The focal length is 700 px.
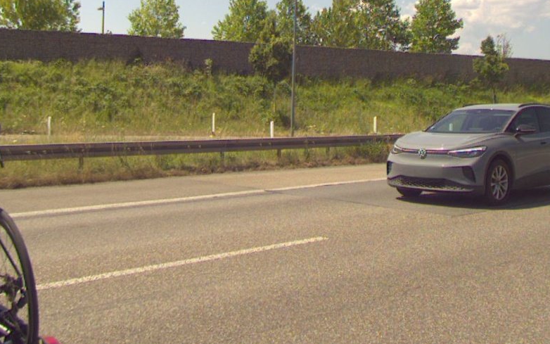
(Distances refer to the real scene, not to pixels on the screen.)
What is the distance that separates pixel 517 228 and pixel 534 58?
54.1 m

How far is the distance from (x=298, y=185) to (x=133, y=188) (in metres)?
3.14

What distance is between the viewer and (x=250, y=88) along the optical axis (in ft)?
136

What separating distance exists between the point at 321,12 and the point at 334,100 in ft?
28.5

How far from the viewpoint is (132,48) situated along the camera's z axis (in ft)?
128

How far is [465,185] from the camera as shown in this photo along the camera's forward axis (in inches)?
446

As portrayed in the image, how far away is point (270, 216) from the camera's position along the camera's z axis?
31.8ft

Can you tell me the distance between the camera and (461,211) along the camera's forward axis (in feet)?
34.3

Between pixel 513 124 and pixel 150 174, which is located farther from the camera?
pixel 150 174

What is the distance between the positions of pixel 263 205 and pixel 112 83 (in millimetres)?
26998

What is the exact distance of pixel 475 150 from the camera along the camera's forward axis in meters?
11.4

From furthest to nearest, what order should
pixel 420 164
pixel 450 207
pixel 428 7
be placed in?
pixel 428 7 → pixel 420 164 → pixel 450 207

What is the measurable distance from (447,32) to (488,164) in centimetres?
5603

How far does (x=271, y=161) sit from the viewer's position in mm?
17831

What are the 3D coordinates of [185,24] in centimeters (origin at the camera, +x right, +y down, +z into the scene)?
(-873, -1368, 6644)

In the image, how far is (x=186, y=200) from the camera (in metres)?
11.4

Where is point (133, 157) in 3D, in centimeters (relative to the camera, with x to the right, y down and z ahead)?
(-370, -37, 1798)

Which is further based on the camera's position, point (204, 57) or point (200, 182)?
point (204, 57)

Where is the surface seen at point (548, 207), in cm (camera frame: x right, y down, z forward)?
(410, 50, 1097)

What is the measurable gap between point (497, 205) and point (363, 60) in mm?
38388

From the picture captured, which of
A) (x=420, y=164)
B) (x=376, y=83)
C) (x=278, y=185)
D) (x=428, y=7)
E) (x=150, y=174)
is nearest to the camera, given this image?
(x=420, y=164)

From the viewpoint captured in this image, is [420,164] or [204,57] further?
[204,57]

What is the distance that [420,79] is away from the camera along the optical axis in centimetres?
5086
